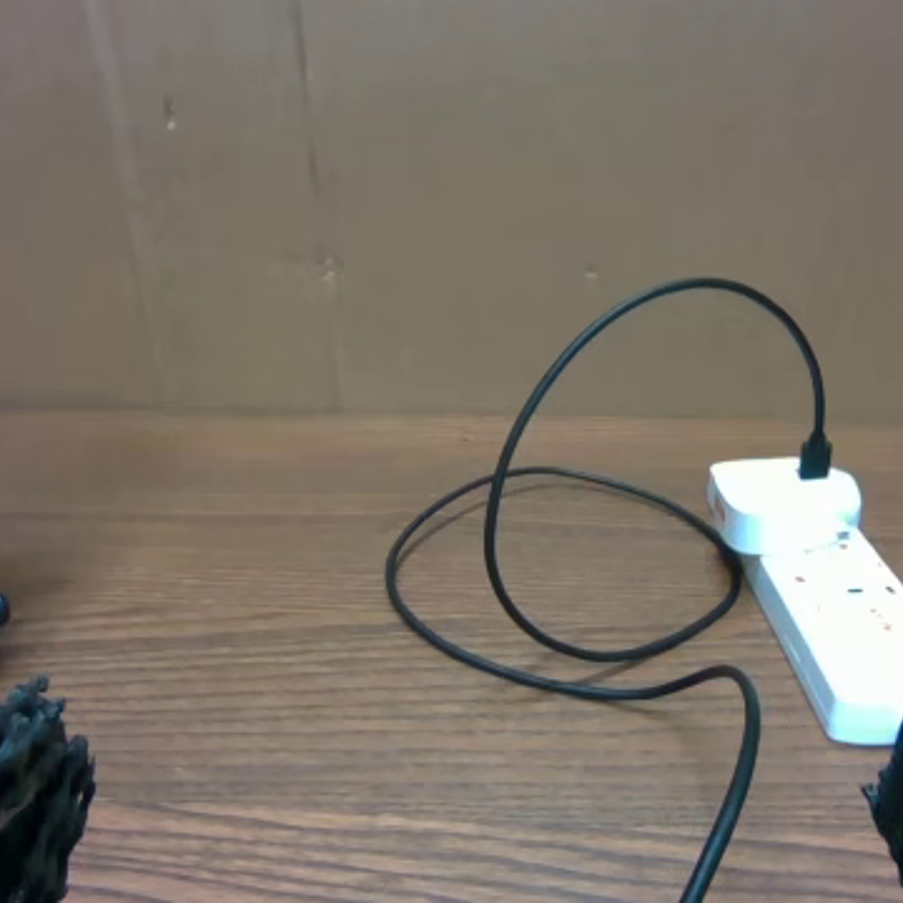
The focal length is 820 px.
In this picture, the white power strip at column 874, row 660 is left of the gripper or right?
right
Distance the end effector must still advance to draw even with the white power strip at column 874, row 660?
around 20.4 centimetres
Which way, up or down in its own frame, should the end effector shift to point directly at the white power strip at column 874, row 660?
down
